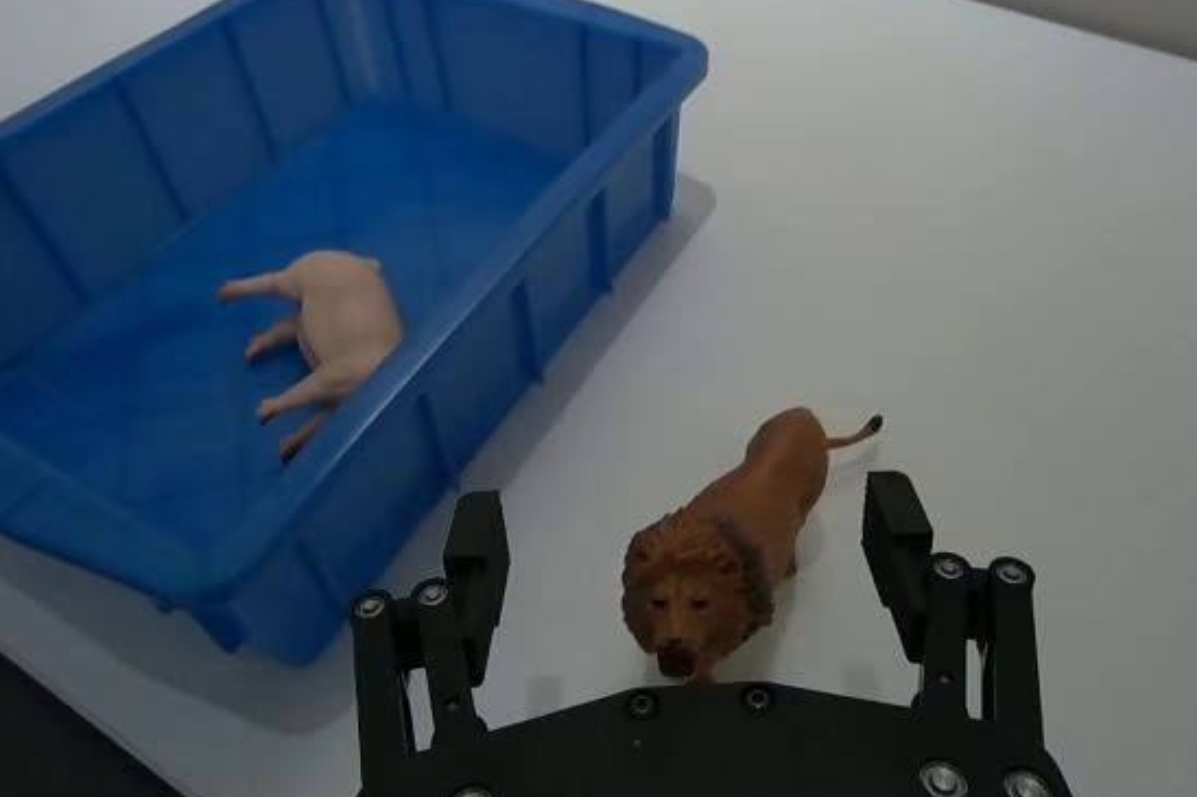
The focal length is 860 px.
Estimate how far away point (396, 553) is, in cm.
24.4
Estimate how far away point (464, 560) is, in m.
0.15
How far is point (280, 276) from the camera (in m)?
0.28
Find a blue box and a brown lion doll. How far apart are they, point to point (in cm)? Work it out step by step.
Blue box: pixel (461, 127), depth ≈ 38.4 cm
Brown lion doll: pixel (704, 568), depth ≈ 17.4 cm
Difference across the image ≈ 16.1 cm
Depth difference = 38.4 - 17.4 = 21.0 cm
Straight-line distance = √(difference across the image² + depth difference²) = √(16.1² + 21.0²) = 26.5 cm
